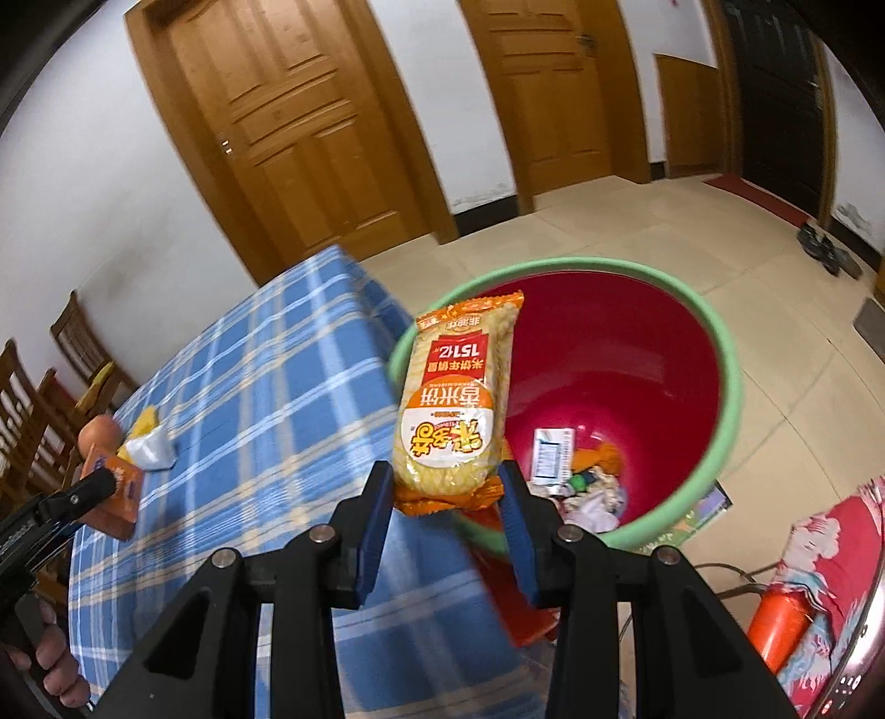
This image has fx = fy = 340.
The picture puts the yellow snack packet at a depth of 12.2 cm.
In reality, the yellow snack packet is 4.0 cm wide.
